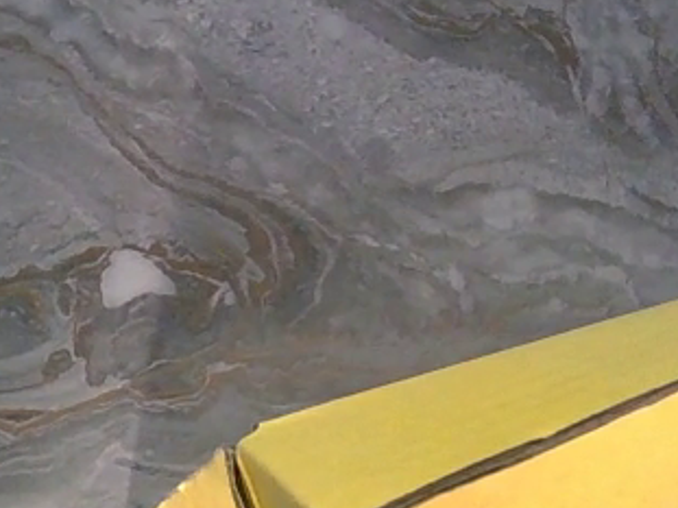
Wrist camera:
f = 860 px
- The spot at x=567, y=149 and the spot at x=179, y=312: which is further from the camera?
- the spot at x=567, y=149
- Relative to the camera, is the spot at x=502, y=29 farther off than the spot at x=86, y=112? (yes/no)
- yes
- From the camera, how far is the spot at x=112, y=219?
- ~10.1 inches
